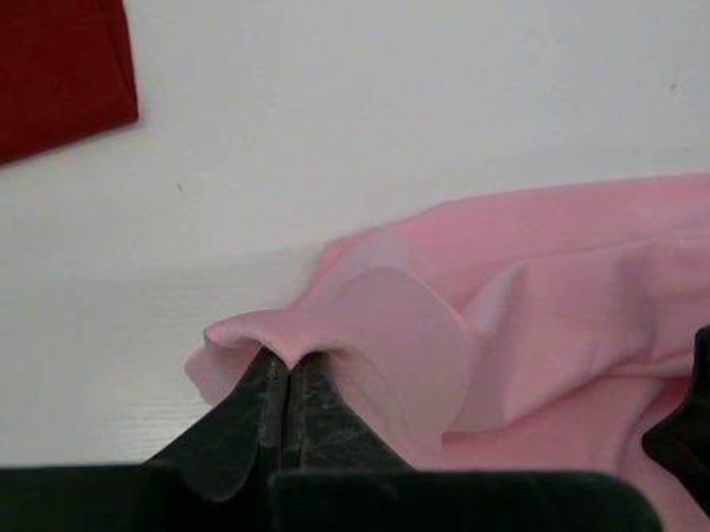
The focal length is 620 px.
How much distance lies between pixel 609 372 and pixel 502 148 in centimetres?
17.3

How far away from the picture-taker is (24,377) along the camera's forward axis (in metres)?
0.393

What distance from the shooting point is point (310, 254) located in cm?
42.2

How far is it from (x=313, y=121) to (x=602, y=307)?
23.4cm

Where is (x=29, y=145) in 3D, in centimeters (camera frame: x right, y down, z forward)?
(-23.3, -8.6, 43.4)

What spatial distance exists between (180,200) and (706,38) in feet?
1.334

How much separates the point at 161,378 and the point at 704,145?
1.337ft

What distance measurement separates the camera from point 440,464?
36.4 centimetres

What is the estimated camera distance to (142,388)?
39.1cm

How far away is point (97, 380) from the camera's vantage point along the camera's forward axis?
393mm

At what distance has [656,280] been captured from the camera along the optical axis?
37.8 cm

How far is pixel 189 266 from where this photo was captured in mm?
419

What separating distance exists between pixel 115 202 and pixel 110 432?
160 millimetres

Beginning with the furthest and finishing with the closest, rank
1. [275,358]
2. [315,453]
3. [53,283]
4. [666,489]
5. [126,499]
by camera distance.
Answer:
[53,283]
[666,489]
[275,358]
[315,453]
[126,499]

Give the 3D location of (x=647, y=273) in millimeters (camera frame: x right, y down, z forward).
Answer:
(174, 5, 378)

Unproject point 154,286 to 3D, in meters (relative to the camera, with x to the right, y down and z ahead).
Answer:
(-0.136, 0.014, 0.414)

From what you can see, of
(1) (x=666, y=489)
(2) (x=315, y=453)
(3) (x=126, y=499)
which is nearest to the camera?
(3) (x=126, y=499)

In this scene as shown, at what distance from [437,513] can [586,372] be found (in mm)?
350

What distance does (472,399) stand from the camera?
14.06 inches

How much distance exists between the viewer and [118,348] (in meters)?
0.400

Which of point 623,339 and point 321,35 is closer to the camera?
point 623,339

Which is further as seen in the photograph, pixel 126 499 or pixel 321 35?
pixel 321 35

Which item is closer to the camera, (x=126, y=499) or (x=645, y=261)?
(x=126, y=499)
